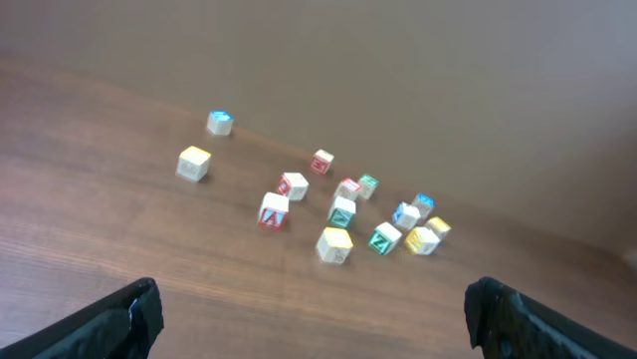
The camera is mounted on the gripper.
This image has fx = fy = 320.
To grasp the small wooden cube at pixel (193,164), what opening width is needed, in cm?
about 3.6 cm
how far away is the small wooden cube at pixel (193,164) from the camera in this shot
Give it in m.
about 0.404 m
